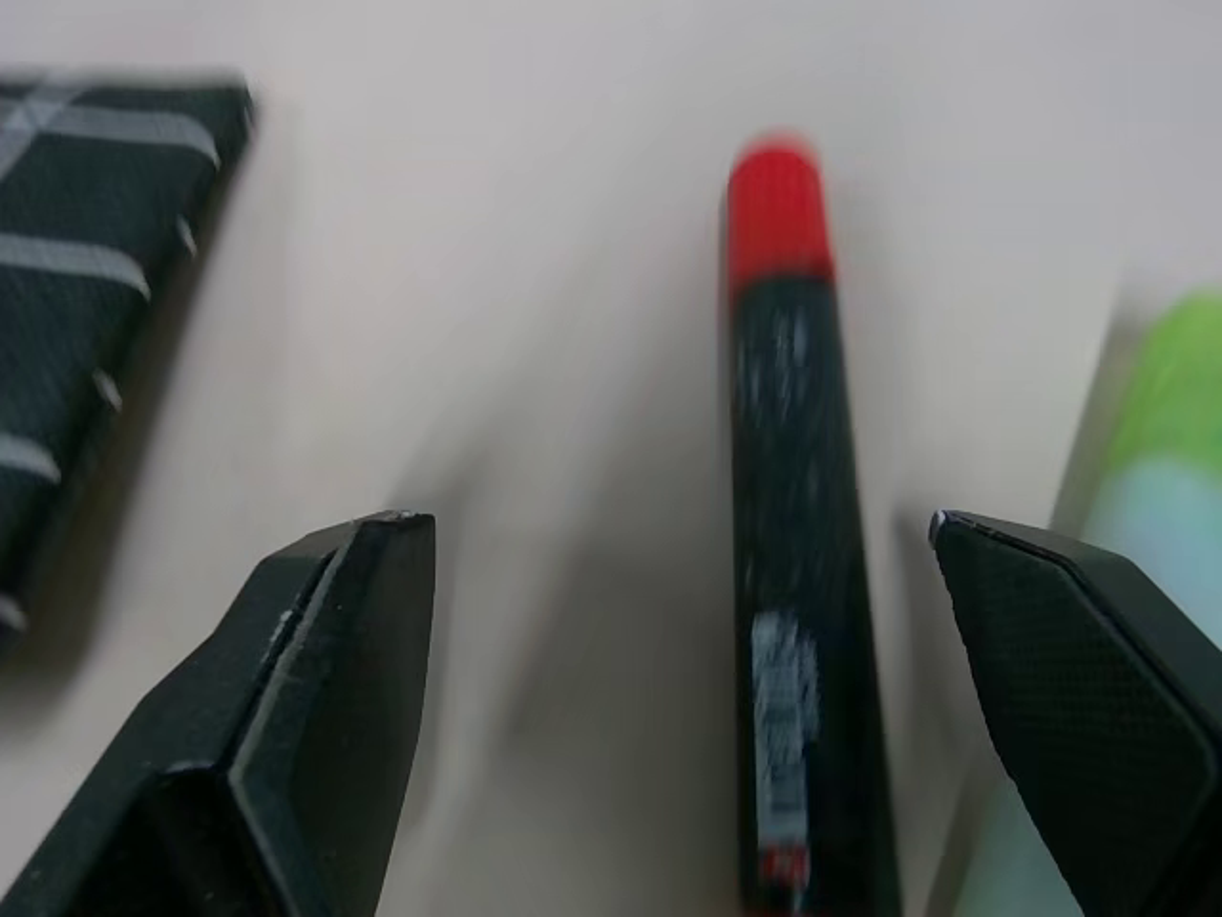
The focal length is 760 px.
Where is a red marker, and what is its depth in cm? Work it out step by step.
Location: (793, 575)
Opposite edges: (733, 536), (861, 525)
Size in pixels = sqrt((861 - 733)^2 + (536 - 525)^2) = 128 px
True size: about 1.6 cm
Distance from the camera = focal length * true size / size in pixels = 760 * 1.6 / 128 = 9.5 cm
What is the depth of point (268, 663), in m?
0.061
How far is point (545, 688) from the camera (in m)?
0.100
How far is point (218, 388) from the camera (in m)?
0.119
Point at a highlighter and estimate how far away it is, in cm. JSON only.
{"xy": [1146, 461], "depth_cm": 10.7}
